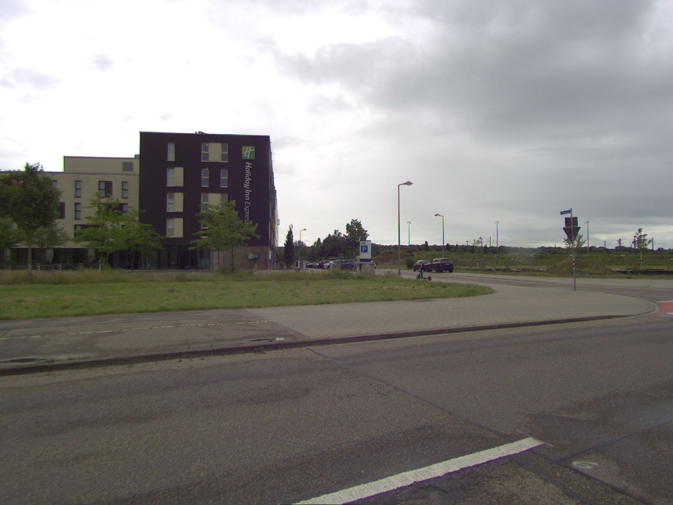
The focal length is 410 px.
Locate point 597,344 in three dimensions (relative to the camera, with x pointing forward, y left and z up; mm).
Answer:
(6811, -4198, -1418)

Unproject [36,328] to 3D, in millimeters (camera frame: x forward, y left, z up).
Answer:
(6997, 5217, -1270)

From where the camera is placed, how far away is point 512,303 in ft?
37.2

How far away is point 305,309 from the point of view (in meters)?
9.62

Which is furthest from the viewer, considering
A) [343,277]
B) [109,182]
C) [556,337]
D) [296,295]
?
[109,182]

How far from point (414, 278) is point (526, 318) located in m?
13.3

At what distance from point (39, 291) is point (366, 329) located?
13.8 meters

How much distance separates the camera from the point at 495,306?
10.7 m

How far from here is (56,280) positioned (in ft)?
68.4

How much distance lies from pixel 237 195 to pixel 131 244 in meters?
13.9

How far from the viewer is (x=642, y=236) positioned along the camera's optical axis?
2318 inches

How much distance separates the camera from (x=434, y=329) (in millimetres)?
7874

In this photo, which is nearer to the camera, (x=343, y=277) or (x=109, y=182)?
(x=343, y=277)

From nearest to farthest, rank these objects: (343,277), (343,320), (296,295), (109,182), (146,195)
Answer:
(343,320) → (296,295) → (343,277) → (146,195) → (109,182)

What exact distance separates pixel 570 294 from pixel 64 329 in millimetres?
14744

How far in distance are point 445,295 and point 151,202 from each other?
45203mm

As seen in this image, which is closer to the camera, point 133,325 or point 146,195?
point 133,325

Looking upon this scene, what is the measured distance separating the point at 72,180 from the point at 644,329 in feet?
219

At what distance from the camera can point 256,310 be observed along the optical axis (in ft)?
31.7

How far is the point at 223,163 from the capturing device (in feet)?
166

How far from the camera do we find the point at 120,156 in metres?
61.1

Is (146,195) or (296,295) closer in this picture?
(296,295)

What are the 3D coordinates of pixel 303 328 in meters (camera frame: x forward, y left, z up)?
(7.40, 0.60, -1.30)
